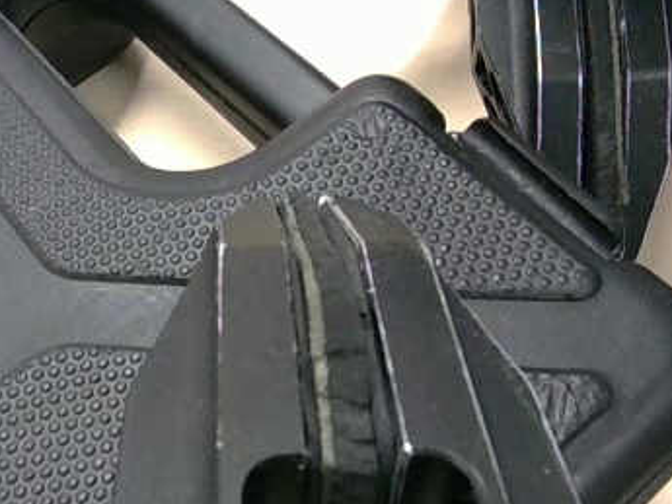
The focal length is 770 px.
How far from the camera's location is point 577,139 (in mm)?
127

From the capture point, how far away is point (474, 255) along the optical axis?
12.2 centimetres

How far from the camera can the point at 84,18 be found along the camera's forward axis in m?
0.192

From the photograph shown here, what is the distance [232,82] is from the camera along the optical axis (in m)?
0.177

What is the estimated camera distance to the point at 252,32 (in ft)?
0.590

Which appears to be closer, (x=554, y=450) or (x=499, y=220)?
(x=554, y=450)

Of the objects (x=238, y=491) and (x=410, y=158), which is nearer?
(x=238, y=491)

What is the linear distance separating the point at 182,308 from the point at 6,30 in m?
0.097

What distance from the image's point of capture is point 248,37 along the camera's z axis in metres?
0.179

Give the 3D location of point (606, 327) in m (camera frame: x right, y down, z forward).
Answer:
(0.037, 0.010, 0.109)

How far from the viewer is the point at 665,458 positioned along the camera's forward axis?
0.105 meters

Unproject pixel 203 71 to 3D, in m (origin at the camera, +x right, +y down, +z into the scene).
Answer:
(-0.032, -0.043, 0.183)

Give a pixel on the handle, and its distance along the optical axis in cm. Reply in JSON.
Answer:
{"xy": [170, 39], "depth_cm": 18.5}

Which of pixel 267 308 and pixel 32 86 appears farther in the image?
pixel 32 86

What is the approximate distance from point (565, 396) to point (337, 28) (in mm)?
143

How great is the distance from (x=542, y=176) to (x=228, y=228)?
64 mm

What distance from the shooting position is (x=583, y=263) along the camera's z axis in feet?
0.372
